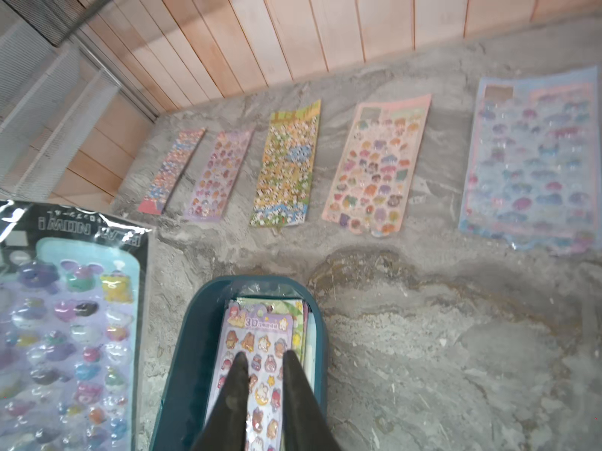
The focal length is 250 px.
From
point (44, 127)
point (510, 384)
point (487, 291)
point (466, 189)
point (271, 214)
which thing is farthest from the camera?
point (44, 127)

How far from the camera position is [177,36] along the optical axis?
50.9 cm

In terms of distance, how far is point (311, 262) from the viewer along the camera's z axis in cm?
32.8

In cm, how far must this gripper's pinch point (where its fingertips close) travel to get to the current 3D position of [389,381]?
20.0

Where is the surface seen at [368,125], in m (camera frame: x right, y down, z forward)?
(0.095, -0.135, 0.381)

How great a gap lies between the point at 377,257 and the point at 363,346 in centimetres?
9.0

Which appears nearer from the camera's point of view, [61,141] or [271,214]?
[271,214]

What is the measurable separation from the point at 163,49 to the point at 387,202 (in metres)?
0.591

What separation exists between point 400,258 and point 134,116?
778mm

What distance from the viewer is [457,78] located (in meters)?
0.362

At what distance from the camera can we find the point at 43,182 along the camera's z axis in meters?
0.470

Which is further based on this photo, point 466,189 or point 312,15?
point 312,15

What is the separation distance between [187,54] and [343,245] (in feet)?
1.775

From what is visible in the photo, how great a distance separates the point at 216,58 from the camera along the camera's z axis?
533 mm

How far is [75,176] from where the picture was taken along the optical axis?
1.829ft

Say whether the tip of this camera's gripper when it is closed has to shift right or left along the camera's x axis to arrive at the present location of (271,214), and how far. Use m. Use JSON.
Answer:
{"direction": "left", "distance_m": 0.035}

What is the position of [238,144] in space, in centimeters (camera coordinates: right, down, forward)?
(-12.9, -15.3, 49.5)

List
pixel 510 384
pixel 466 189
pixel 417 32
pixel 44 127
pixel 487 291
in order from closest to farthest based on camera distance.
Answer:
pixel 510 384, pixel 487 291, pixel 466 189, pixel 417 32, pixel 44 127

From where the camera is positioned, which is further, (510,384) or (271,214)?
(271,214)

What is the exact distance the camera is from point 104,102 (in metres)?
0.582

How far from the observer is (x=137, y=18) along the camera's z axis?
0.493 m

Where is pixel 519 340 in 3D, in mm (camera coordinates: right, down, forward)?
(175, 87, 234)

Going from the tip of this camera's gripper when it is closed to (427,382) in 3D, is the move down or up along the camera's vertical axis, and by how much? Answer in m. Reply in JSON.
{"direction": "down", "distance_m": 0.079}

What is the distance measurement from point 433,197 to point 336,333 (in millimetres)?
179

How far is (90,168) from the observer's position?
58.5 cm

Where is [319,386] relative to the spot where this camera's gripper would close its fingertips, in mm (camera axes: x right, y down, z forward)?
(27, 80, 127)

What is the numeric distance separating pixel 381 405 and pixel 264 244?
21.9cm
